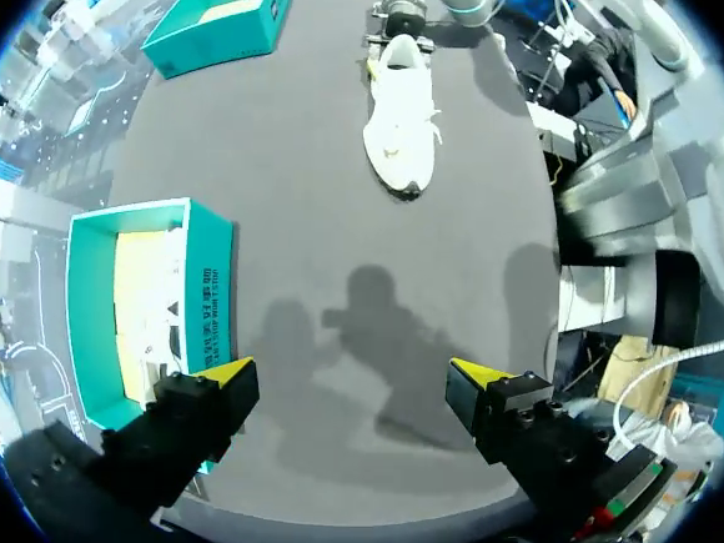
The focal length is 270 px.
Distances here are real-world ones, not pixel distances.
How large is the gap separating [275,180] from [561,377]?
5.864ft

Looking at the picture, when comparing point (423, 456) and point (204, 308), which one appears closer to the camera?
point (204, 308)

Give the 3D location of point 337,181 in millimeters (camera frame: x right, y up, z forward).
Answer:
(-39, 145, 408)

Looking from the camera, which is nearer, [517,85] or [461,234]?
[461,234]

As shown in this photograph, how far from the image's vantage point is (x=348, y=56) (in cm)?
42.6

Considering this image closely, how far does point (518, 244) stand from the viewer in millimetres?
426

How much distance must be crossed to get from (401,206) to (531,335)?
34.3 cm

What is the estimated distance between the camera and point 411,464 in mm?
391

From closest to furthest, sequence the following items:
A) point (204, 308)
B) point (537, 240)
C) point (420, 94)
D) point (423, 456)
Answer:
1. point (204, 308)
2. point (420, 94)
3. point (423, 456)
4. point (537, 240)

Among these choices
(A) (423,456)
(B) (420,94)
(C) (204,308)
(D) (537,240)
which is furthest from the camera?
(D) (537,240)

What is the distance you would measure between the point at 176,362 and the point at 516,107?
2.770 feet

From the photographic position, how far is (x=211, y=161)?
392 millimetres

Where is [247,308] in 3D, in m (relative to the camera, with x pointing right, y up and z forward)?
(-0.180, -0.059, 0.386)

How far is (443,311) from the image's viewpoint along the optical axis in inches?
16.10

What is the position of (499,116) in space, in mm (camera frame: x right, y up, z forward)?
(299, 336, 444)

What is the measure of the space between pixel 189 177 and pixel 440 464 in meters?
0.718

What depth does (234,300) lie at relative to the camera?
15.16 inches

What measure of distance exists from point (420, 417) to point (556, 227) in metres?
0.459

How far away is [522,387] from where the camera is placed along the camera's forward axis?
0.219ft

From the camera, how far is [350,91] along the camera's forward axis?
1.379 feet

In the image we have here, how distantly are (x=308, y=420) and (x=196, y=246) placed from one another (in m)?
0.318

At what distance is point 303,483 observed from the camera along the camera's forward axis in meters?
0.375

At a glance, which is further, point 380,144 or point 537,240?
point 537,240
